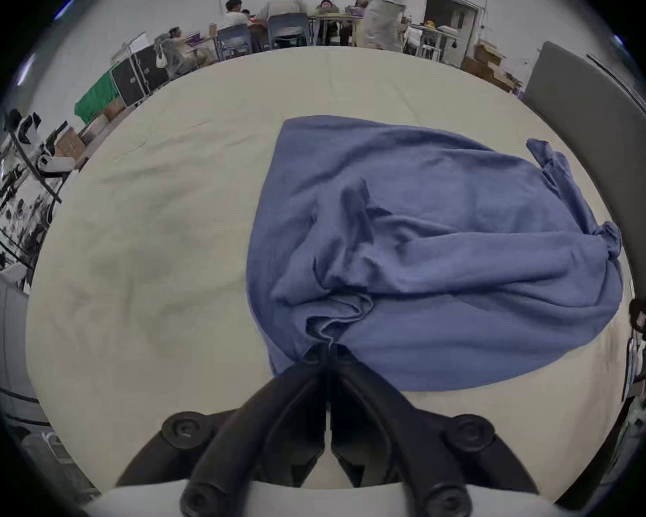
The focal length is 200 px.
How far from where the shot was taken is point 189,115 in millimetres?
280

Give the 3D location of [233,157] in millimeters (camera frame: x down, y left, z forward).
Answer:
(-113, 101, 198)

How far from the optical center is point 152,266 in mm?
147

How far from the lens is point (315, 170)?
0.196 meters

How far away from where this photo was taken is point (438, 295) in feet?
0.497

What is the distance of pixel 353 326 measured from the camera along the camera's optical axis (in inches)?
5.77

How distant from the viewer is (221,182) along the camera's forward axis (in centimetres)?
18.2

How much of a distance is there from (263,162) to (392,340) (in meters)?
0.201

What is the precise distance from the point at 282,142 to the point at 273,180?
5.3 centimetres

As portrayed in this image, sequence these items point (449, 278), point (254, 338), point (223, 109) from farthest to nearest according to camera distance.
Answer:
1. point (223, 109)
2. point (449, 278)
3. point (254, 338)

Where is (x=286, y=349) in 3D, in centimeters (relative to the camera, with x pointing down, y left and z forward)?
(6.8, 2.8, 14.2)

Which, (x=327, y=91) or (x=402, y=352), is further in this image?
(x=327, y=91)

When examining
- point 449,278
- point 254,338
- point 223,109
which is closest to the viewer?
point 254,338

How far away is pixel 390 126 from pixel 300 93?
0.619ft

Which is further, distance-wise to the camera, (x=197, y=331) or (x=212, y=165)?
(x=212, y=165)

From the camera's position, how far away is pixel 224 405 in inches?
4.14

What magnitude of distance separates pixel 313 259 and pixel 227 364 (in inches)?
3.86

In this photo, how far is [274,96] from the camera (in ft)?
0.896

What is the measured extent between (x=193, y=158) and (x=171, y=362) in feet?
0.750

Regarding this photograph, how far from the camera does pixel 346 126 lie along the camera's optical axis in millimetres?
198

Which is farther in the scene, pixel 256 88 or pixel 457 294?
pixel 256 88

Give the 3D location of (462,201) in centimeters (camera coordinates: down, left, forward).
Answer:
(-6.1, -14.9, 18.0)

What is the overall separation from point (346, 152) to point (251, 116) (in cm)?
16.4
